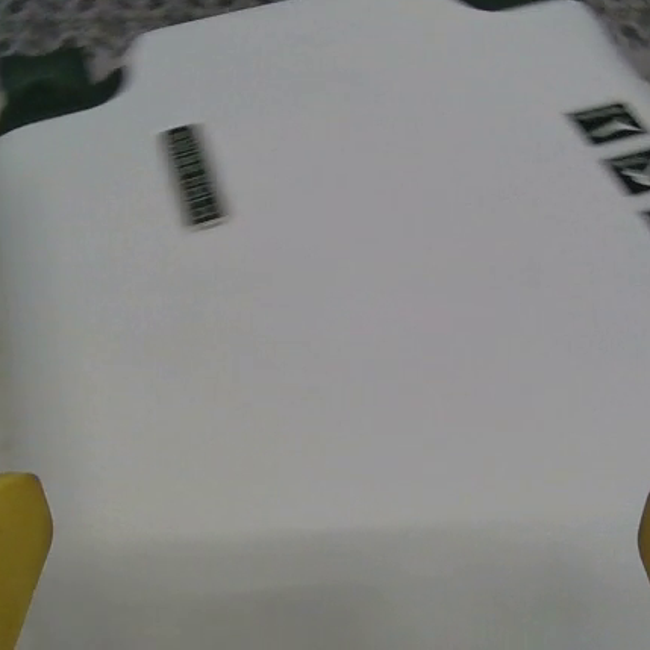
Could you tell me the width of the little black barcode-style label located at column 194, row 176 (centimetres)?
1.4 centimetres
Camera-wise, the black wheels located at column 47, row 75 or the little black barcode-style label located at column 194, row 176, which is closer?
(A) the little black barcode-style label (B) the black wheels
A
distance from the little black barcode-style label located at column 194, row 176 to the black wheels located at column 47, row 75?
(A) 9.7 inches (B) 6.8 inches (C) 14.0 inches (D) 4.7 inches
D
